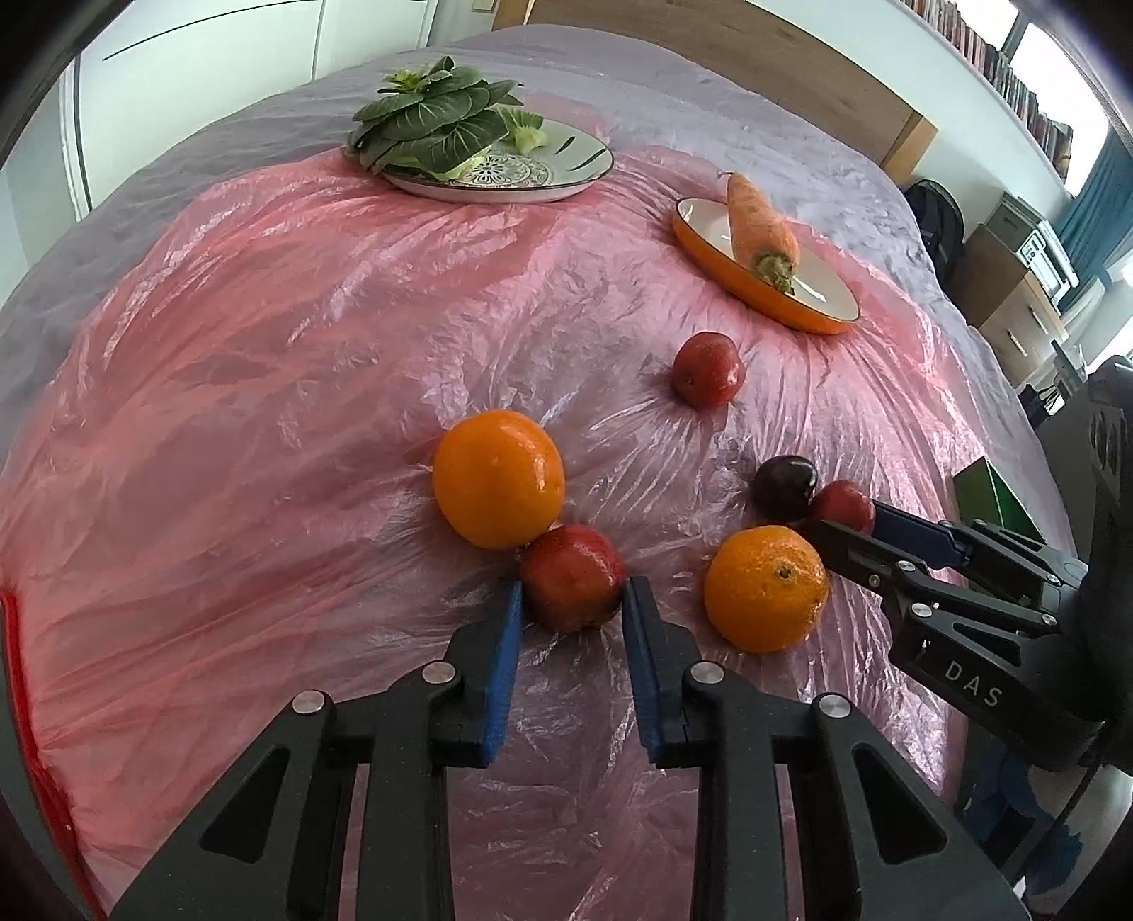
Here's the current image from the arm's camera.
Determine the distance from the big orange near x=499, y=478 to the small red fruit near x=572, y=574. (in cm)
Between the big orange near x=499, y=478 and the small red fruit near x=572, y=574, the distance is 3.2 cm.
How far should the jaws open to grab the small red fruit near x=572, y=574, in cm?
The small red fruit near x=572, y=574 has a width of 2.8 cm.
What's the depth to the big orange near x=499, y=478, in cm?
Along the camera's viewing axis, the big orange near x=499, y=478 is 11.6 cm out.
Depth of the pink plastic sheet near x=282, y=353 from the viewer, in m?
Along the camera's viewing axis, the pink plastic sheet near x=282, y=353 is 0.128 m out.
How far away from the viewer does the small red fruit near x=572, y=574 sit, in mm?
The estimated depth of the small red fruit near x=572, y=574 from the camera is 115 mm.
